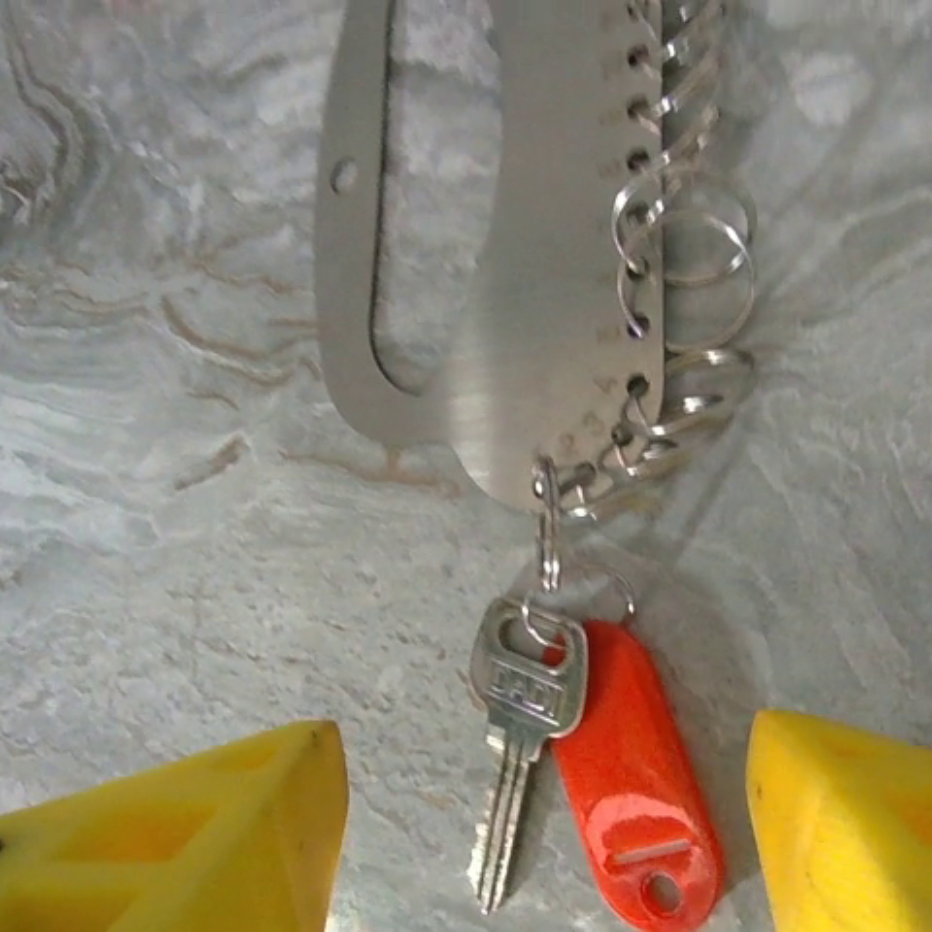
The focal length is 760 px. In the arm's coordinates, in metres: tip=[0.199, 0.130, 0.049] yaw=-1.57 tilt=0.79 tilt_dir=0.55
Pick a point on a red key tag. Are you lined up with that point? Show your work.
Red key tag: pixel (633, 791)
Spot straight below the gripper: (633, 724)
Error right in the image ≈ -0.001 m
Error up in the image ≈ -0.010 m
Image right, in the arm's axes = (cos(yaw), sin(yaw)) = (cos(-1.57), sin(-1.57)) = (0.001, -1.000)
Image up, in the arm's axes = (-sin(yaw), cos(yaw)) = (1.000, 0.001)
Move = error right × image right + error up × image up = -0.001 × (0.001, -1.000) + (-0.010) × (1.000, 0.001) = (-0.010, 0.001) m
Target = tip + move = (0.199, 0.130) + (-0.010, 0.001) = (0.189, 0.131) m
Length of the move = √((-0.010)² + 0.001²) = 0.010 m
Lined up (within 0.02 m)? 0.010 < 0.02, so yes
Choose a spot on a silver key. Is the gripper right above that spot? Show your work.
Silver key: pixel (532, 699)
Spot straight below the gripper: (633, 724)
Error right in the image ≈ -0.019 m
Error up in the image ≈ 0.004 m
Image right, in the arm's axes = (cos(yaw), sin(yaw)) = (cos(-1.57), sin(-1.57)) = (0.001, -1.000)
Image up, in the arm's axes = (-sin(yaw), cos(yaw)) = (1.000, 0.001)
Move = error right × image right + error up × image up = -0.019 × (0.001, -1.000) + 0.004 × (1.000, 0.001) = (0.004, 0.019) m
Target = tip + move = (0.199, 0.130) + (0.004, 0.019) = (0.203, 0.149) m
Length of the move = √(0.004² + 0.019²) = 0.019 m
Lined up (within 0.02 m)? 0.019 < 0.02, so yes
